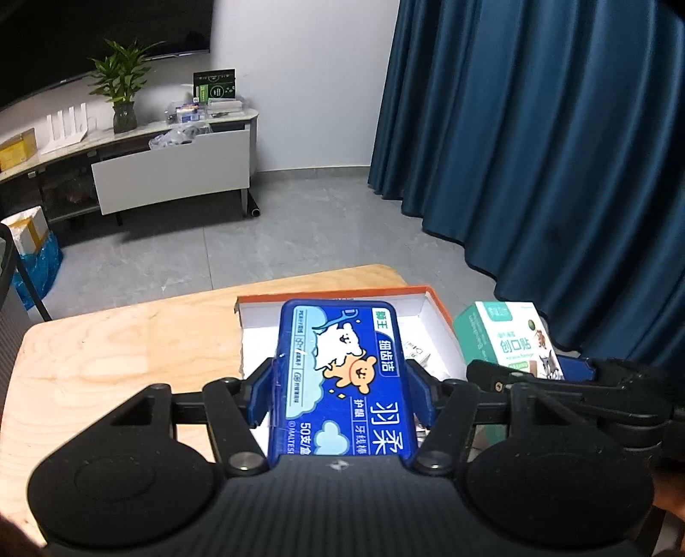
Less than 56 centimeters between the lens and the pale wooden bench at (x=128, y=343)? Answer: Yes
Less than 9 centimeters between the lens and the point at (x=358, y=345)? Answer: No
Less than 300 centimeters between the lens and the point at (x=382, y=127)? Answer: Yes
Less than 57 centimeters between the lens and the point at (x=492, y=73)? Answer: No
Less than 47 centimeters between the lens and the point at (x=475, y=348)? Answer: Yes
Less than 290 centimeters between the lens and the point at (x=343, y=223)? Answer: Yes
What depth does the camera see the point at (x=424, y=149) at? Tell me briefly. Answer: It's roughly 133.4 centimeters from the lens.
